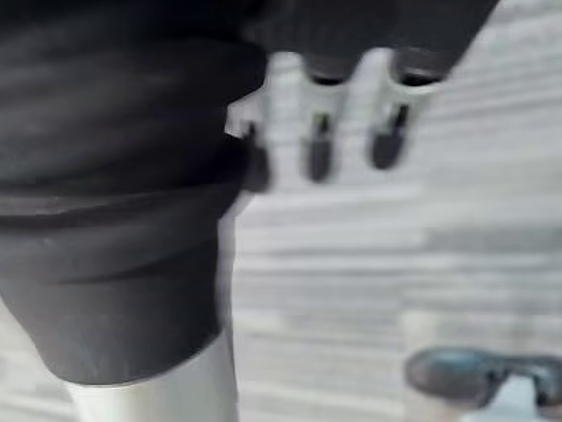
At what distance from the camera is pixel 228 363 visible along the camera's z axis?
0.271ft

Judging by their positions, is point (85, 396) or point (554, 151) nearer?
point (85, 396)

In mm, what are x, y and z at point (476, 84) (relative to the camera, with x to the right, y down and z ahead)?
(255, -166, 540)

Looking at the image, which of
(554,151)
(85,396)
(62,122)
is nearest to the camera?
(62,122)

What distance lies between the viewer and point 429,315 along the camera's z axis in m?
0.567

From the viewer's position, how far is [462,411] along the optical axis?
547mm

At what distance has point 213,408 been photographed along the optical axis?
7.8 centimetres

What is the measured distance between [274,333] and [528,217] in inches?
16.13

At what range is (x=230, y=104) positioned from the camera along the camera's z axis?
6.7 cm

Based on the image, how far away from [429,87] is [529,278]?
48.4 cm

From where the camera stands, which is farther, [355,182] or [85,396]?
[355,182]

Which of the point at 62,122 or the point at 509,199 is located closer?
the point at 62,122

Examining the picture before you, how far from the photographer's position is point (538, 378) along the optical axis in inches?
19.88

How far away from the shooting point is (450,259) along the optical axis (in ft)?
1.821

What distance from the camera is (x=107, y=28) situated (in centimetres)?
4.3

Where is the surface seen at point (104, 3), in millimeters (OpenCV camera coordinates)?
(-17, -20, 40)

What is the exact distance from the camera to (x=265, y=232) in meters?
0.680

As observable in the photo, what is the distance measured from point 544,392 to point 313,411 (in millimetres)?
327

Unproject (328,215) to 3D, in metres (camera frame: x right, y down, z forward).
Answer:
(0.073, 0.007, 0.630)

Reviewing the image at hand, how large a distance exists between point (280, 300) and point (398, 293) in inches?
7.52

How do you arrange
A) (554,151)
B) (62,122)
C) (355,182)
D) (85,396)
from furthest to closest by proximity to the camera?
(355,182) > (554,151) > (85,396) > (62,122)

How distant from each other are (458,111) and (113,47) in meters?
0.576
